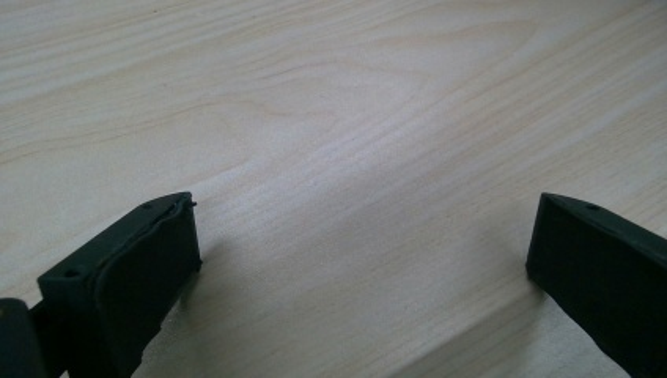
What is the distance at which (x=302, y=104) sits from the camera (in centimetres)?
12.2

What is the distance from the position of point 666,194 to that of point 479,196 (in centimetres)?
6.0

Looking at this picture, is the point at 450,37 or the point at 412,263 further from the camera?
the point at 450,37

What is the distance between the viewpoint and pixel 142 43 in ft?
0.443

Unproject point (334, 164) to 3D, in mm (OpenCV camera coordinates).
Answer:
(0, -8, 112)

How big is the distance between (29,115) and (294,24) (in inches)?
4.05

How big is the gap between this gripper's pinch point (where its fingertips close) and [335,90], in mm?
46

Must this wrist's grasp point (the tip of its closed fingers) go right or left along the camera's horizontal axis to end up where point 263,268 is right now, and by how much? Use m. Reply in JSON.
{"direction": "left", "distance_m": 0.029}

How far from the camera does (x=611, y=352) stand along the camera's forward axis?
2.39 inches

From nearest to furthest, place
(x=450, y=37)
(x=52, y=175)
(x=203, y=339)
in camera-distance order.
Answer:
(x=203, y=339) < (x=52, y=175) < (x=450, y=37)

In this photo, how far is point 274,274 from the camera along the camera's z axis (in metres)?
0.096

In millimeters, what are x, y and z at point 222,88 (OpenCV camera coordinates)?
(-41, -37, 125)

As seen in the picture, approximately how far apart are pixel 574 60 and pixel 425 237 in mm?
98

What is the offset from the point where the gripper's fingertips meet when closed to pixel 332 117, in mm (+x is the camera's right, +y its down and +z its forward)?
(-10, -33, 6)

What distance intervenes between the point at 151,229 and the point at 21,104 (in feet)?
0.321

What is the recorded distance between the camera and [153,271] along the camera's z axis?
71 millimetres

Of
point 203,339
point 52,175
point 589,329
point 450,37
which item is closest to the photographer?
point 589,329

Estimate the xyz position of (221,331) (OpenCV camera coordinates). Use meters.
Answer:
(-0.030, 0.038, 0.090)

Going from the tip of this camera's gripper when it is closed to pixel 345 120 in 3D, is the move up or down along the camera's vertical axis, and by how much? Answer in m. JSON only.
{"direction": "up", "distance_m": 0.031}

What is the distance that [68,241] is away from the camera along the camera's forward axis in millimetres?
100

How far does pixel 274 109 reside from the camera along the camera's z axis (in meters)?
0.121

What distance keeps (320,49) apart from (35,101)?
10.6cm

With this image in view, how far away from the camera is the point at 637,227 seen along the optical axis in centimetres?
6.1

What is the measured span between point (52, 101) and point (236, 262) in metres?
0.094

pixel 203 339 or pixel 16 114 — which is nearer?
pixel 203 339

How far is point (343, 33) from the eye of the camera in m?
0.138

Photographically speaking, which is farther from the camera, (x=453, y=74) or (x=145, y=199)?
(x=453, y=74)
